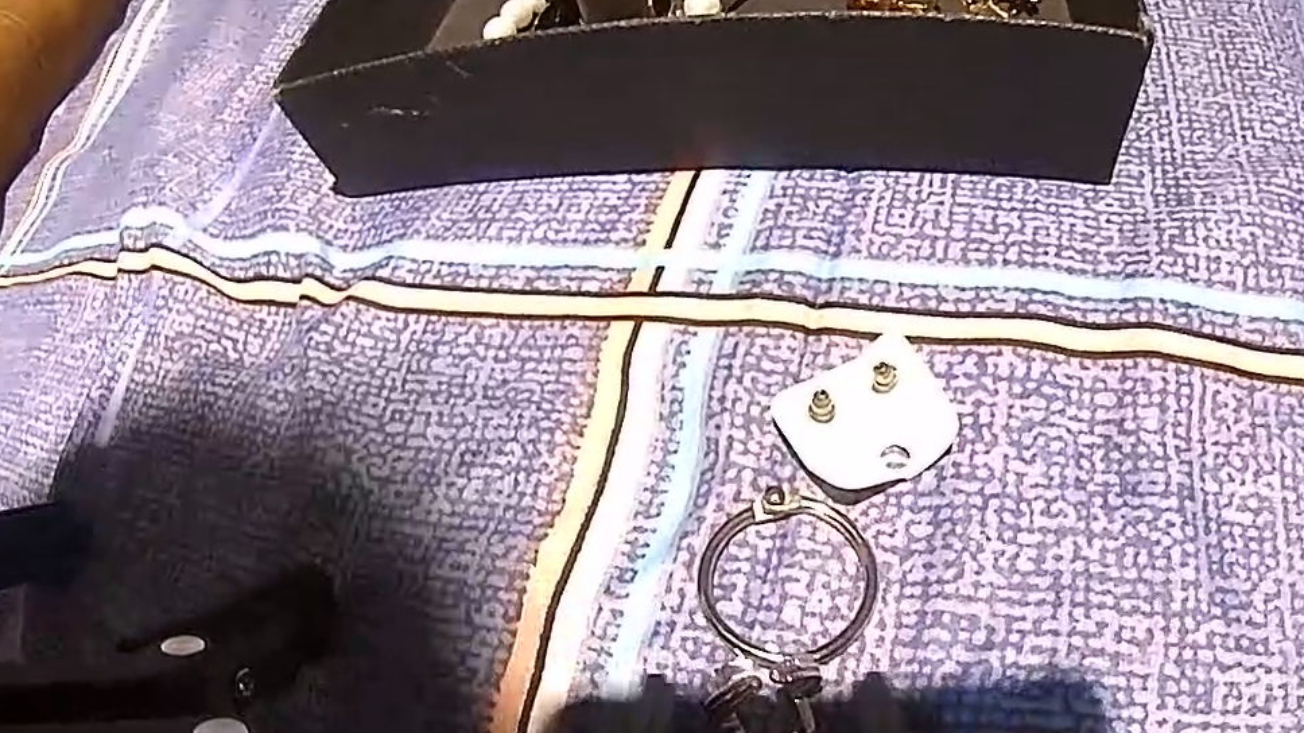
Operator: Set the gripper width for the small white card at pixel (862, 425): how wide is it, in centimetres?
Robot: Around 2.9 centimetres across.
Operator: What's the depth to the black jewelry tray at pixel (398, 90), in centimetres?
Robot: It's 16.0 centimetres away.
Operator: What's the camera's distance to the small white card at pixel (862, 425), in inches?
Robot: 5.7 inches.
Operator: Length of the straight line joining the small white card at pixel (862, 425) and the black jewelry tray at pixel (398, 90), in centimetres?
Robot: Looks like 12.8 centimetres.
